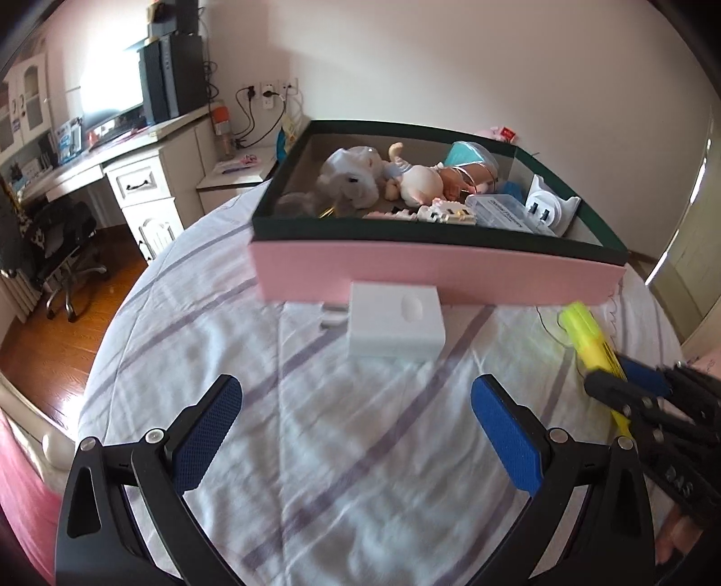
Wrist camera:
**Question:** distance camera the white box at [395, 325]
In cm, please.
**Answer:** Maybe 13.7 centimeters.

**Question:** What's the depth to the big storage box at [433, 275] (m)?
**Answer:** About 0.152 meters.

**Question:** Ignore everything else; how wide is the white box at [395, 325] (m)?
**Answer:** My estimate is 0.050 meters.

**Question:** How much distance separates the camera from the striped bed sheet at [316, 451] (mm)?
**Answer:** It's about 109 millimeters away.

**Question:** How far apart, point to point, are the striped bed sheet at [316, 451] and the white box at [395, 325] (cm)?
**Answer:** ~7.2 centimeters

